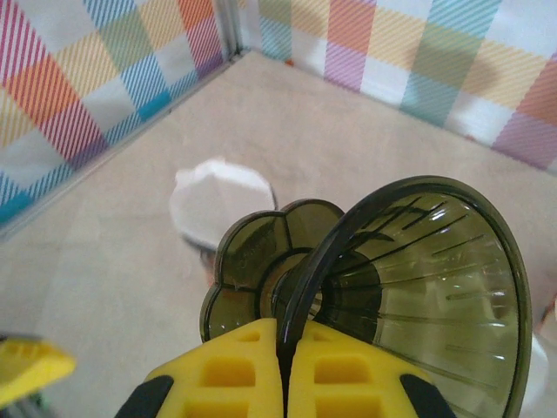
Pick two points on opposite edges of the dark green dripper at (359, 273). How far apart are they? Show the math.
True size ≈ 12.7 cm
Edges: (223, 238), (530, 317)
Size in pixels = √((530 - 223)² + (317 - 238)²) = 317 px
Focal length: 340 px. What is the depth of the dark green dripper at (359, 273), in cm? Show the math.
Distance from the camera = focal length · true size / size in pixels = 340 · 12.7 / 317 = 13.6 cm
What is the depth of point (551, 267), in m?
0.467
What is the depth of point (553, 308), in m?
0.405
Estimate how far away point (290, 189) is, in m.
0.568
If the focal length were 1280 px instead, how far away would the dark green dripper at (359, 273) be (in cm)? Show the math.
Distance from the camera = focal length · true size / size in pixels = 1280 · 12.7 / 317 = 51.3 cm
